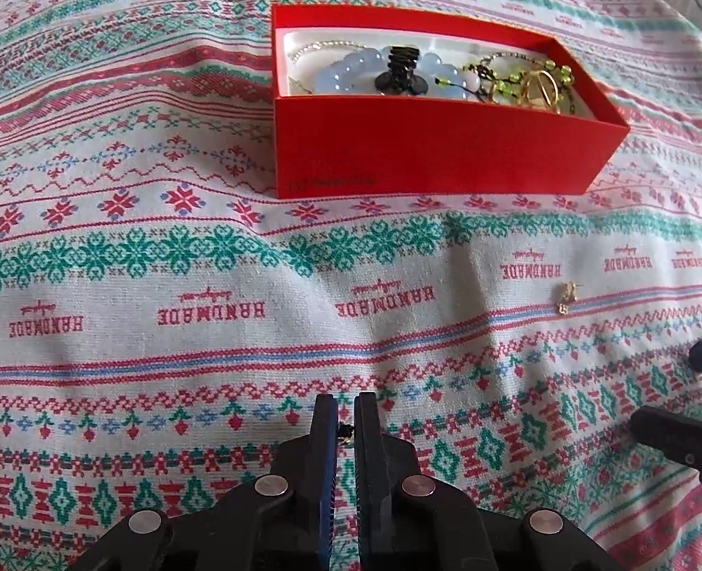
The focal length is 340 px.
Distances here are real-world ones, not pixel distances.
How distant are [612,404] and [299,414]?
139 mm

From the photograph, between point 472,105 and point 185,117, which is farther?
point 185,117

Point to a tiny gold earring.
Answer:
(346,432)

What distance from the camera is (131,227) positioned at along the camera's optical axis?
14.3 centimetres

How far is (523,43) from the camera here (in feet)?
0.691

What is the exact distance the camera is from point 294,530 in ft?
0.220

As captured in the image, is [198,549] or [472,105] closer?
[198,549]

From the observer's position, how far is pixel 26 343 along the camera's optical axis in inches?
4.91

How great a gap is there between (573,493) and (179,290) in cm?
17.2

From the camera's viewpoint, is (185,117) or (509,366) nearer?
(509,366)

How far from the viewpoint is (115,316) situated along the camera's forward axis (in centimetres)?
13.6

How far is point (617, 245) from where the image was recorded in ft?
0.611

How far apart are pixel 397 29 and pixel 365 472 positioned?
0.225 metres

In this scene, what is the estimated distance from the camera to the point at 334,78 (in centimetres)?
16.9

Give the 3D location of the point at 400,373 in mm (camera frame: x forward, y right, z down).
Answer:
(152, 19, 34)

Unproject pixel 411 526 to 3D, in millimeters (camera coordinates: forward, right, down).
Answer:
(69, 12, 47)

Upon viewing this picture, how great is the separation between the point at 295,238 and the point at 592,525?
0.174 metres

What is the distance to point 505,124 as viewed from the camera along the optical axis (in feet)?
0.526
